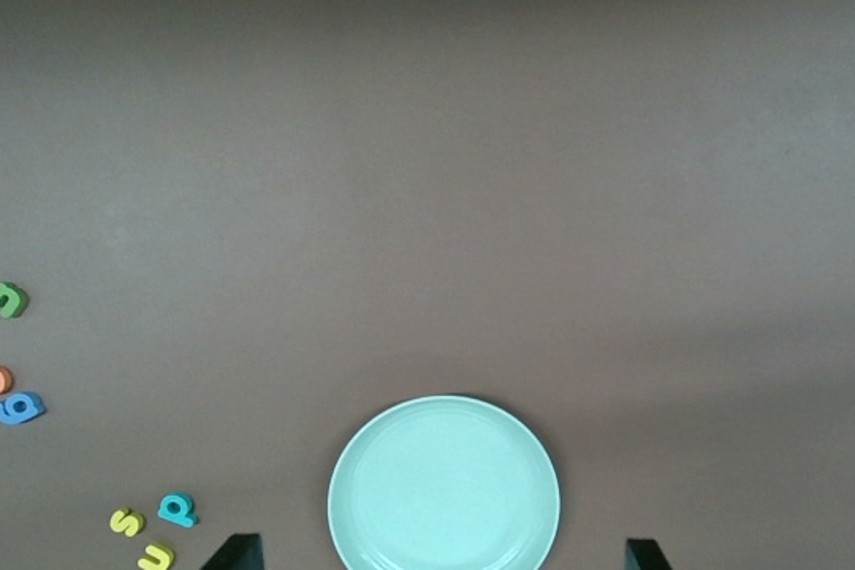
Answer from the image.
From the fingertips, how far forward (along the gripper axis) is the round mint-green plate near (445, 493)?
Roughly 14.4 in.
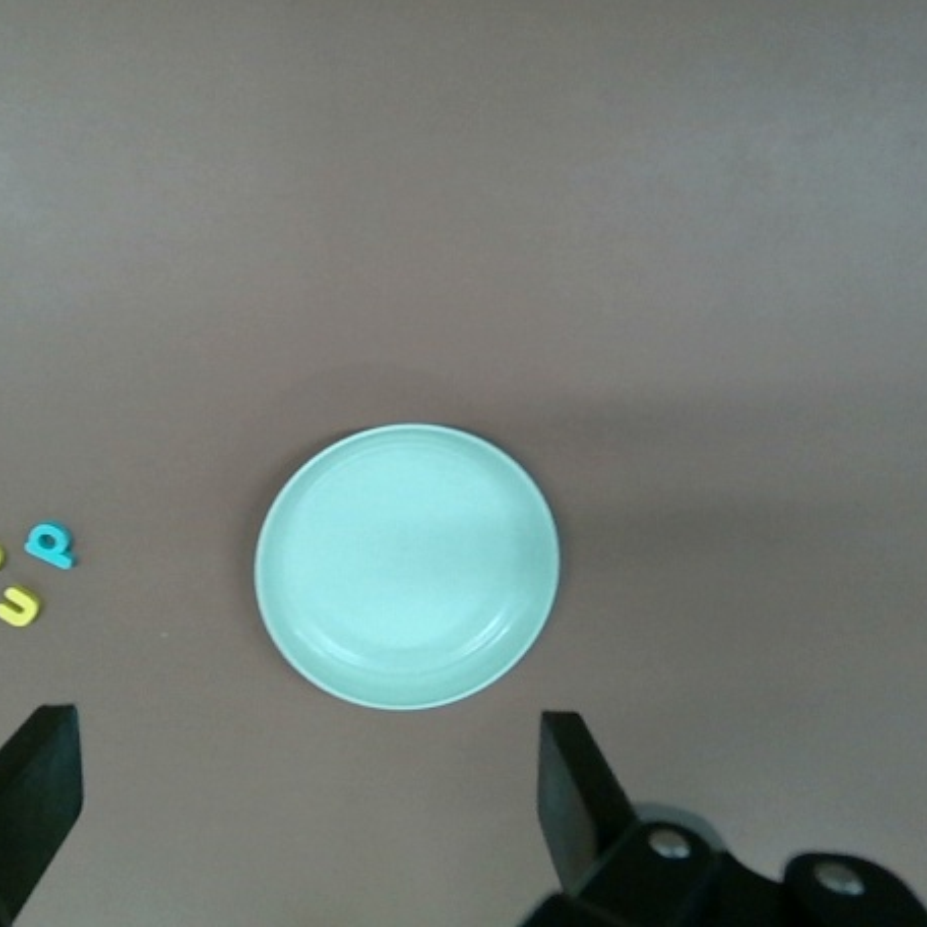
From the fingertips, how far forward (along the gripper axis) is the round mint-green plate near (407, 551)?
Roughly 14.3 in.
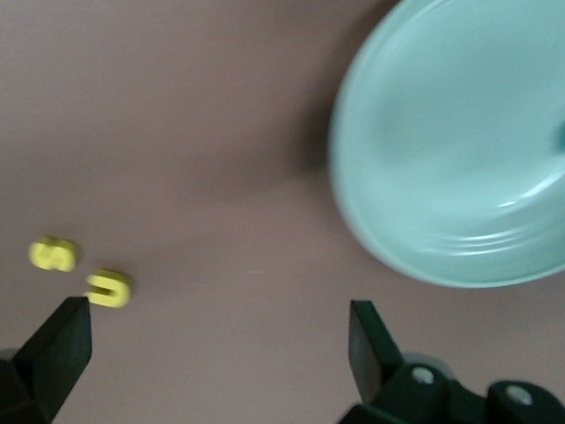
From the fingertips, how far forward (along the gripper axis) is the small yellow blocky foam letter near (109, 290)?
Roughly 5.1 in.
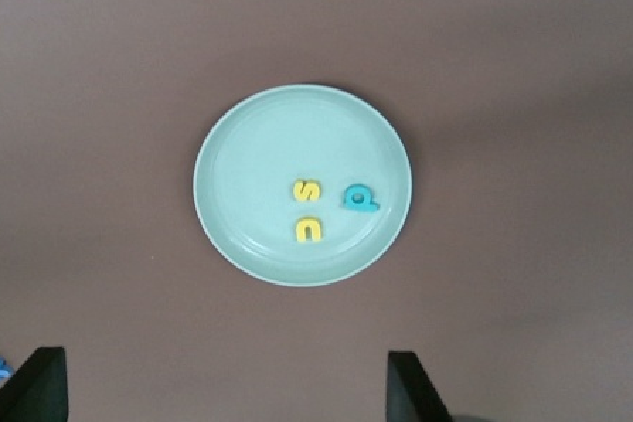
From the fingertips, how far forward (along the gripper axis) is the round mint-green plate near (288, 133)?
Roughly 13.6 in.
